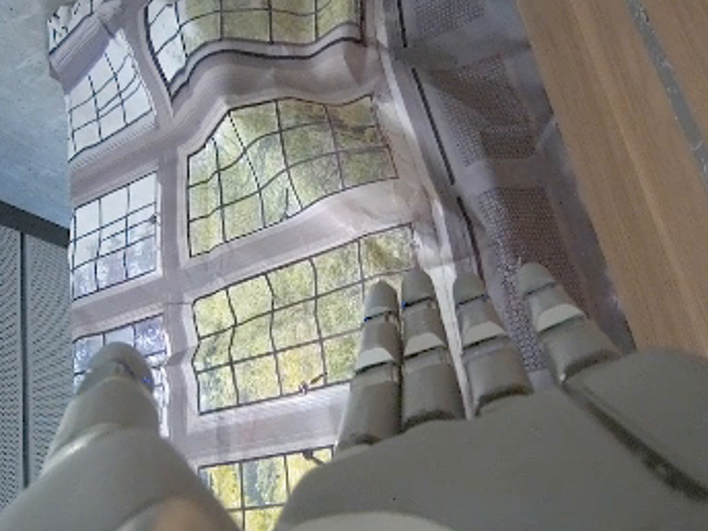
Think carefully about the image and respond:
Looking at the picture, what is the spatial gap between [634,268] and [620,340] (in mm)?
95

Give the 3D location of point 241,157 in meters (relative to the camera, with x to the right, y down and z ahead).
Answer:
(-0.161, -0.139, 0.677)

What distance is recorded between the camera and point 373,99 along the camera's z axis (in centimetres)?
68.5

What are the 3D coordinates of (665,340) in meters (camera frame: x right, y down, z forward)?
(0.289, 0.065, 0.420)

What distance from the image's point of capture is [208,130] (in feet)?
2.361

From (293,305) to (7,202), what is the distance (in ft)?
4.734

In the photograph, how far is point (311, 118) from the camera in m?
0.651

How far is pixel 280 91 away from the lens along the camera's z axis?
2.248ft

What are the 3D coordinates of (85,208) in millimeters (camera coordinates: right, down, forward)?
(-482, -90, 837)

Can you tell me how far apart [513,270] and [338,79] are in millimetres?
376

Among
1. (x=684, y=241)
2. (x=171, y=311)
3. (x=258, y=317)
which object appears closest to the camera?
(x=684, y=241)

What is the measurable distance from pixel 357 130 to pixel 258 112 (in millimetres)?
141

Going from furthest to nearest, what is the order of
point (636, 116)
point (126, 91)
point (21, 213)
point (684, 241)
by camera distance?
point (21, 213)
point (126, 91)
point (636, 116)
point (684, 241)

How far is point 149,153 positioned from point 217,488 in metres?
0.526

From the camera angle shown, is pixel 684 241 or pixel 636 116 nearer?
pixel 684 241

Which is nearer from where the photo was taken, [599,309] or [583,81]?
[583,81]

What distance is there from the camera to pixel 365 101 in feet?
2.256

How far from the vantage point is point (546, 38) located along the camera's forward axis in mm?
565

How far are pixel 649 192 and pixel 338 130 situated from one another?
383mm

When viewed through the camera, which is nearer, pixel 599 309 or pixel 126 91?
pixel 599 309

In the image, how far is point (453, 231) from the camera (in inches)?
21.75

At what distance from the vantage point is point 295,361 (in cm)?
57.6

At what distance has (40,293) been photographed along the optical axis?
154.7 centimetres
